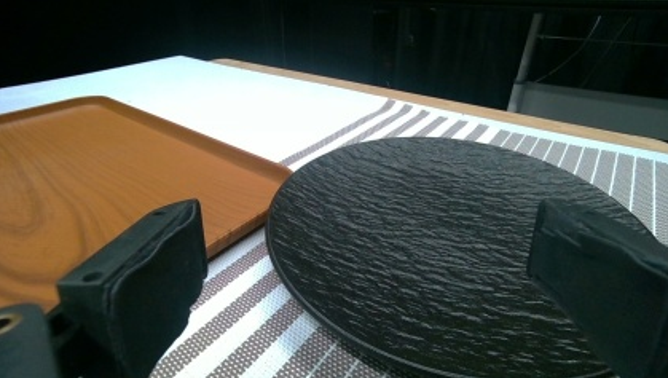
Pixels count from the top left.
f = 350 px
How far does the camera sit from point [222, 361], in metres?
0.150 m
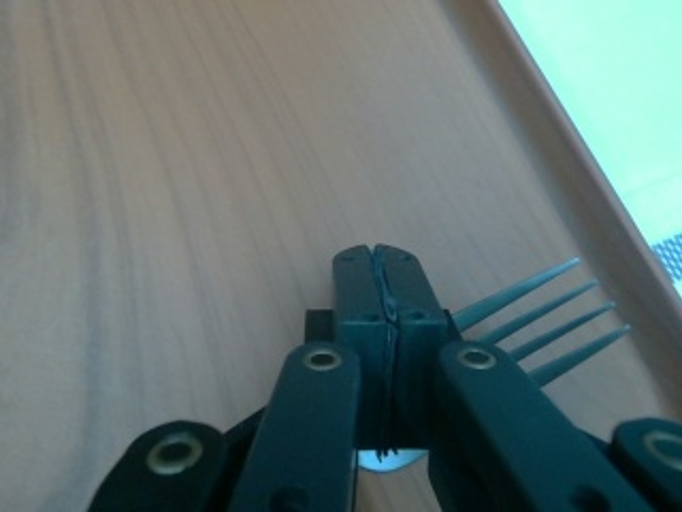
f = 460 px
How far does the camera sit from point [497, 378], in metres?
0.068 m
